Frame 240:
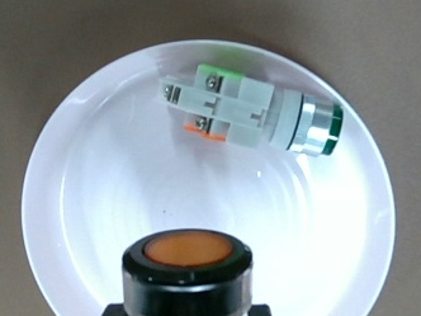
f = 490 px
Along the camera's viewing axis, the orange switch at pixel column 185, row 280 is 120 mm out.
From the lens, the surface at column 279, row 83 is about 224 mm away.
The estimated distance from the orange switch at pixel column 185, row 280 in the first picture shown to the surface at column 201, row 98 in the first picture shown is 104 mm.
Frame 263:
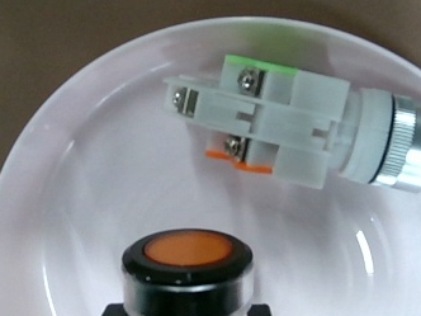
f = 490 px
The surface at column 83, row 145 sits 173 mm from the camera.
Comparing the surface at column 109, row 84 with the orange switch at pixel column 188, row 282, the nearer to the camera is the orange switch at pixel column 188, row 282.
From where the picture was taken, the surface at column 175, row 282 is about 119 mm away.
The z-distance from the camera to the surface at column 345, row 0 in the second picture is 155 mm.
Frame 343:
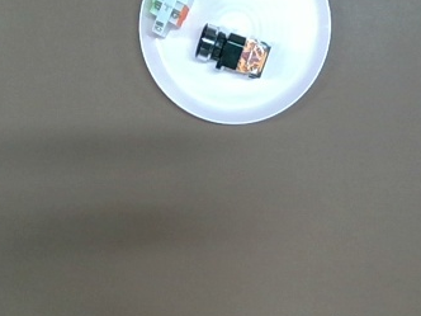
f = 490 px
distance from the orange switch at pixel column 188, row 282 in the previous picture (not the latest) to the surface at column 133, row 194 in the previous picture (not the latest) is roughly 65 mm
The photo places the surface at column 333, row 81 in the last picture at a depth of 490 mm.
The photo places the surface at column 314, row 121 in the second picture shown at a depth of 128 mm.
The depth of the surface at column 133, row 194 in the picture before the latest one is 178 mm.
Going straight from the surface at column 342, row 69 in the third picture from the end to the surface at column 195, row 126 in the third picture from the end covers 79 mm.
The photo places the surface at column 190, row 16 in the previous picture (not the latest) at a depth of 164 mm.
